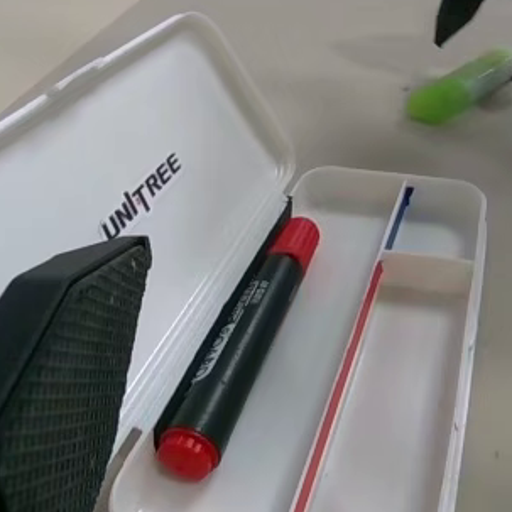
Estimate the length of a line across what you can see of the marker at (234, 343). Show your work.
Physical size ≈ 1.7 cm
Opposite edges: (218, 336), (264, 357)
Apparent size = √((264 − 218)² + (357 − 336)²) = 51 px
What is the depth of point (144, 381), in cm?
20.7
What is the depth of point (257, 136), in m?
0.310
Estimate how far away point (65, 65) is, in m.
0.472
